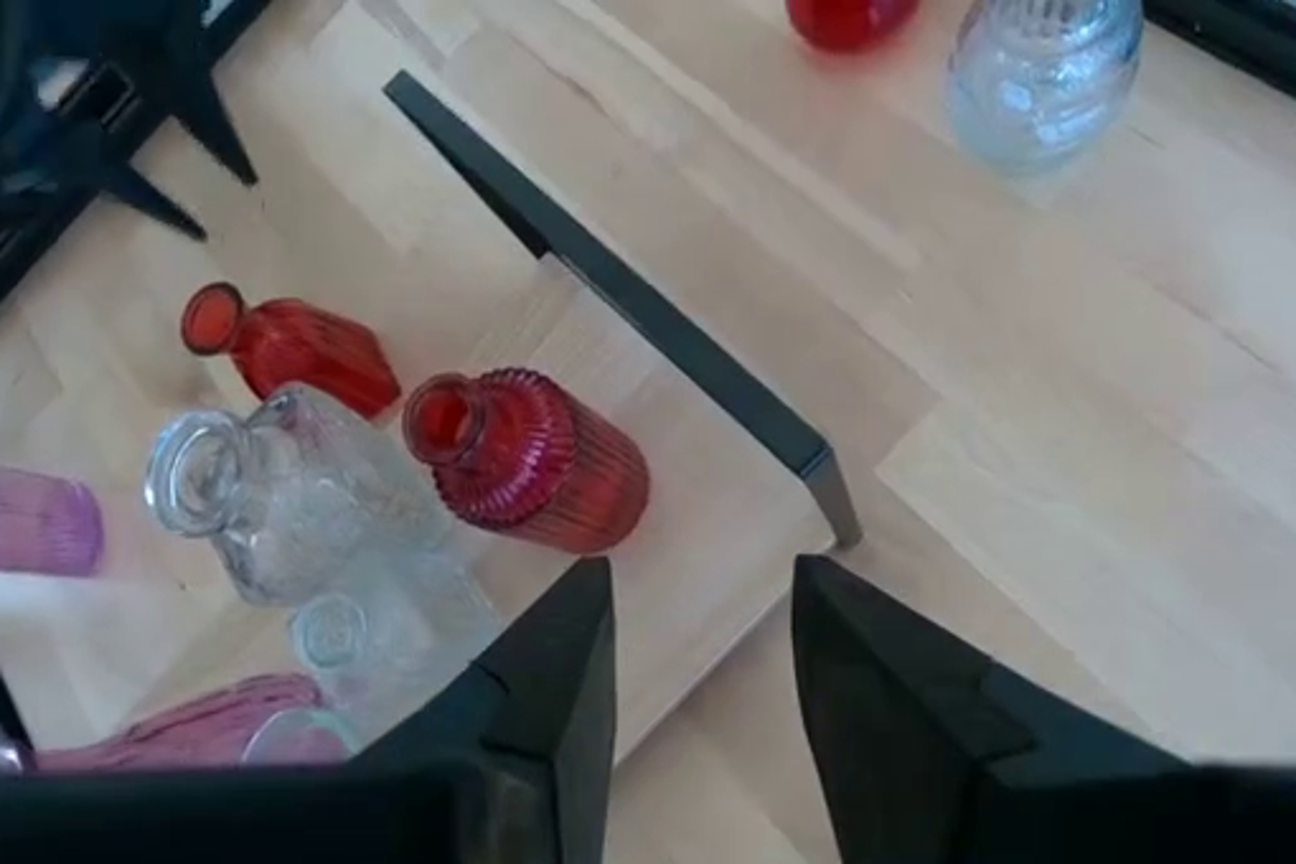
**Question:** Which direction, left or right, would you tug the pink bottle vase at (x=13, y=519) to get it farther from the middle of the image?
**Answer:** Left

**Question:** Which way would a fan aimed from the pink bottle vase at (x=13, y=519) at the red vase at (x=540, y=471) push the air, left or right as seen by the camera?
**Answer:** Right

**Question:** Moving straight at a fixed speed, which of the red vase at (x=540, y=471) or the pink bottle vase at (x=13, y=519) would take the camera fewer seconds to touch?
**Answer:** The red vase

